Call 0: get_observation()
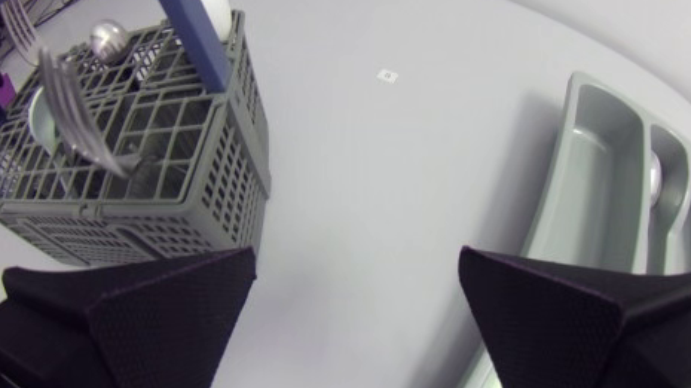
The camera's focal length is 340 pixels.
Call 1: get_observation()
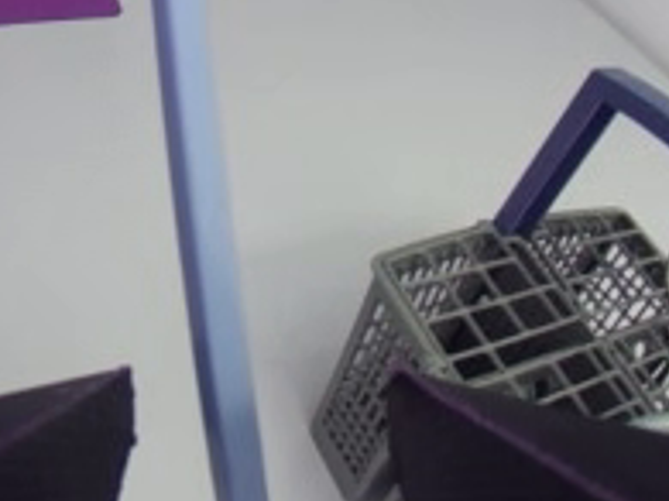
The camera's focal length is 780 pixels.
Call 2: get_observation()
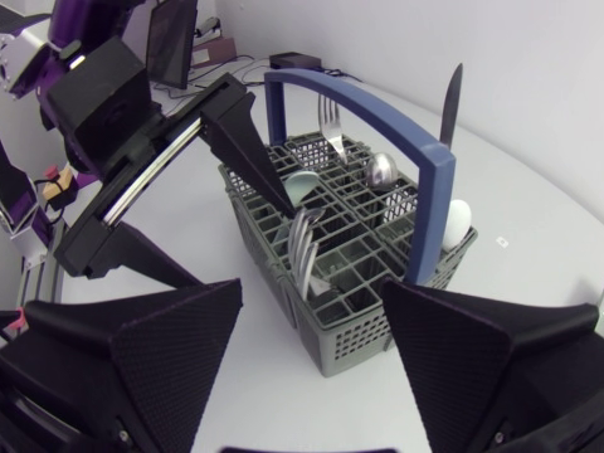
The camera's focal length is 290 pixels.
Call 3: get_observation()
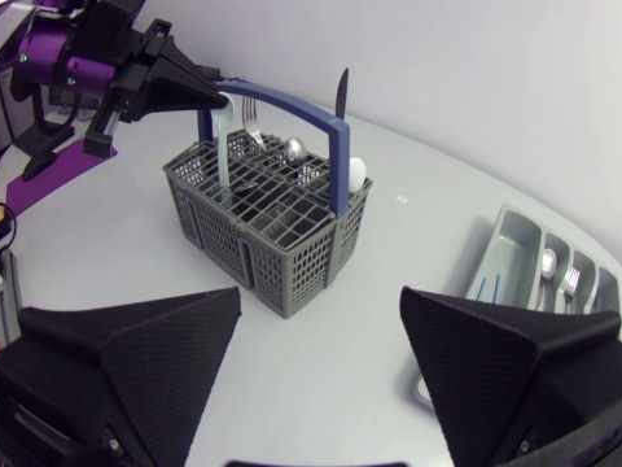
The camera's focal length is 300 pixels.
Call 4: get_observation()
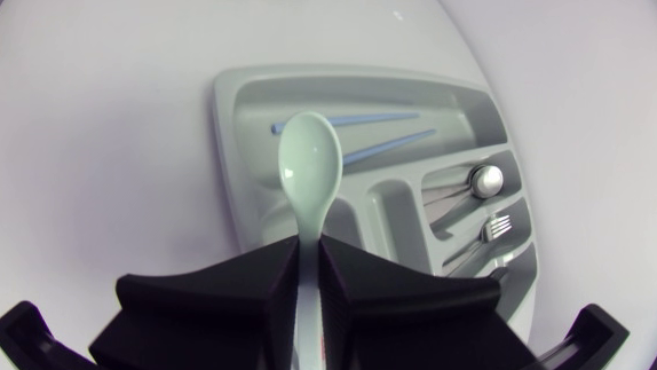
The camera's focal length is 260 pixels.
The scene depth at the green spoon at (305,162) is 0.11 m.
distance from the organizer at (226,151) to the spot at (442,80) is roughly 0.22 m
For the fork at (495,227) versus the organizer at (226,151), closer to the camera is the organizer.
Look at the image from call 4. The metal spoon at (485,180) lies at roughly 0.29 m from the camera.
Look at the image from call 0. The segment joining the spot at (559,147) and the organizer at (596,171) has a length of 0.10 m.
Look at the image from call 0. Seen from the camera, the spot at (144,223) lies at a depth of 0.13 m.
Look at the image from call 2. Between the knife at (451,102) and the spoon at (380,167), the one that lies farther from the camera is the spoon.
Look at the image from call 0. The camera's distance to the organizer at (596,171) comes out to 0.25 m.
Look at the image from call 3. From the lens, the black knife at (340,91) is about 0.31 m away.
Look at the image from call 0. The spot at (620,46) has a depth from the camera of 0.35 m.
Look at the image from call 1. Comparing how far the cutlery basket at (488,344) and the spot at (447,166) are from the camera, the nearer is the cutlery basket at (488,344).
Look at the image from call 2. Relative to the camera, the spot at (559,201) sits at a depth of 0.37 m.
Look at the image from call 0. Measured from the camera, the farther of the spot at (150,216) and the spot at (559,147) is the spot at (559,147).
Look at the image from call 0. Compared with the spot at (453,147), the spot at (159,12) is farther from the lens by 0.16 m.
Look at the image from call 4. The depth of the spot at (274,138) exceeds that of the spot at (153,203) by 0.05 m.
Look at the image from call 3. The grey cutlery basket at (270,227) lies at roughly 0.26 m from the camera.
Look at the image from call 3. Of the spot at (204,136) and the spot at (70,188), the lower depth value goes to the spot at (204,136).
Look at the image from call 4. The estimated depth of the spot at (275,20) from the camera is 0.22 m.
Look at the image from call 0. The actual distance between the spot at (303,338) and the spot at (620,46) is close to 0.57 m.
